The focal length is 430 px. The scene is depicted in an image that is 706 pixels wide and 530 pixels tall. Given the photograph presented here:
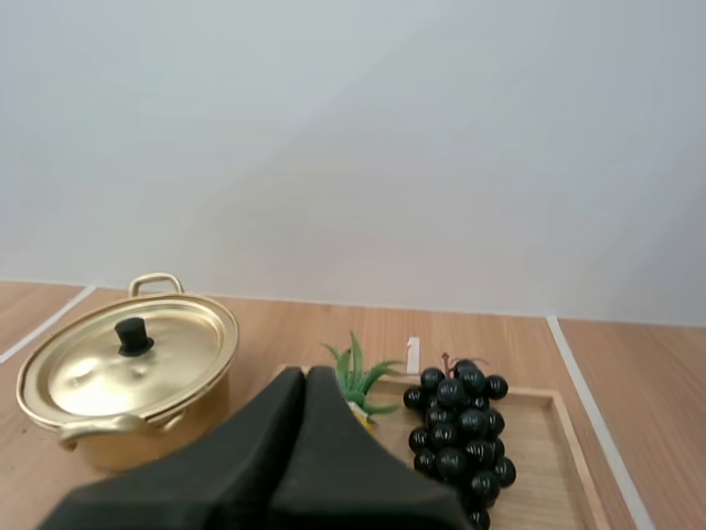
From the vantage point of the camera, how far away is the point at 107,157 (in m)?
0.492

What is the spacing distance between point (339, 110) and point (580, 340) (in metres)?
0.362

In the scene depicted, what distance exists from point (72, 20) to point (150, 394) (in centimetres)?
37.8

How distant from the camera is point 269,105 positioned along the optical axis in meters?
0.435

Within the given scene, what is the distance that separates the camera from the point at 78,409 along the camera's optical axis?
30.9 centimetres

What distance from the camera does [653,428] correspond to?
36.6 cm

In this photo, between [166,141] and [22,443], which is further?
[166,141]

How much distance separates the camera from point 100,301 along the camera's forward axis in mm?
563

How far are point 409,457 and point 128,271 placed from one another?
44.9 cm

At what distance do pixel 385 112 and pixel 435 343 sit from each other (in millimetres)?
252

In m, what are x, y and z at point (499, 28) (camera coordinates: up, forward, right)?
(0.212, 0.372, 0.124)

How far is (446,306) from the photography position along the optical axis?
20.79 inches

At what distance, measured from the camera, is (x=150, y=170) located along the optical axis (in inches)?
19.43

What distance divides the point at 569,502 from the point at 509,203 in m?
0.280

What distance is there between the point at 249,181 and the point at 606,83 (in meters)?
0.367

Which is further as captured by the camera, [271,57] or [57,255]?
[57,255]

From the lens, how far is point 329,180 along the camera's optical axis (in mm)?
468

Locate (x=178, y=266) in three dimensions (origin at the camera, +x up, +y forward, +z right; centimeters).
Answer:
(0.3, 55.9, -23.6)

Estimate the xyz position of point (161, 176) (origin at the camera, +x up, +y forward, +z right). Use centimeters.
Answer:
(10.8, 49.5, -22.9)

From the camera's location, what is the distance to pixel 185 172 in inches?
19.21

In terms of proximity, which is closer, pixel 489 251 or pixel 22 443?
pixel 22 443

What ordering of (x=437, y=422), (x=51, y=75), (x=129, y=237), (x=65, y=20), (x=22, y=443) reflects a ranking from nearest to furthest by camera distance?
(x=437, y=422) < (x=22, y=443) < (x=65, y=20) < (x=51, y=75) < (x=129, y=237)

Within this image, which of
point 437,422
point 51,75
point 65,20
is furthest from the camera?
point 51,75
